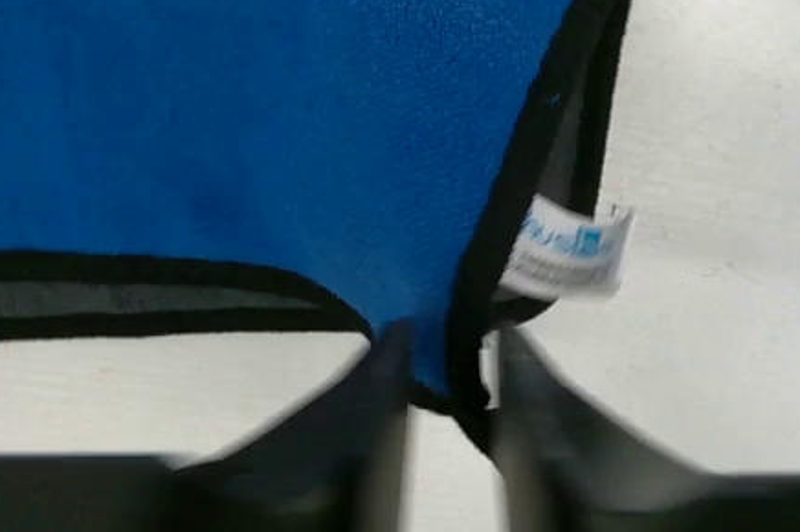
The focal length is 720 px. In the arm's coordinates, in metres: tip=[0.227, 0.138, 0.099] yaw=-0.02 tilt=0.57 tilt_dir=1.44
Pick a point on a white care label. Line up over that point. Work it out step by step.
White care label: at (567, 254)
Spot straight below the gripper: (452, 338)
Gap right in the picture ~ 0.029 m
Gap up in the picture ~ 0.010 m
Picture right, in the arm's axes = (cos(yaw), sin(yaw)) = (cos(-0.02), sin(-0.02)) = (1.000, -0.020)
Picture up, in the arm's axes = (-sin(yaw), cos(yaw)) = (0.020, 1.000)
Move = gap right * picture right + gap up * picture up = 0.029 * (1.000, -0.020) + 0.010 * (0.020, 1.000) = (0.029, 0.009) m
New position = tip + move = (0.227, 0.138) + (0.029, 0.009) = (0.256, 0.147) m
Length of the move = sqrt(0.029**2 + 0.009**2) = 0.030 m
Lined up before the move (within 0.02 m)? 0.030 >= 0.02, so no
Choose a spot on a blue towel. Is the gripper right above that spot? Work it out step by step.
Blue towel: at (200, 70)
Spot straight below the gripper: (452, 338)
Gap right in the picture ~ -0.066 m
Gap up in the picture ~ 0.049 m
Picture right, in the arm's axes = (cos(yaw), sin(yaw)) = (cos(-0.02), sin(-0.02)) = (1.000, -0.020)
Picture up, in the arm's axes = (-sin(yaw), cos(yaw)) = (0.020, 1.000)
Move = gap right * picture right + gap up * picture up = -0.066 * (1.000, -0.020) + 0.049 * (0.020, 1.000) = (-0.065, 0.050) m
New position = tip + move = (0.227, 0.138) + (-0.065, 0.050) = (0.162, 0.188) m
Length of the move = sqrt((-0.065)**2 + 0.050**2) = 0.082 m
Lined up (within 0.02 m)? 0.082 >= 0.02, so no
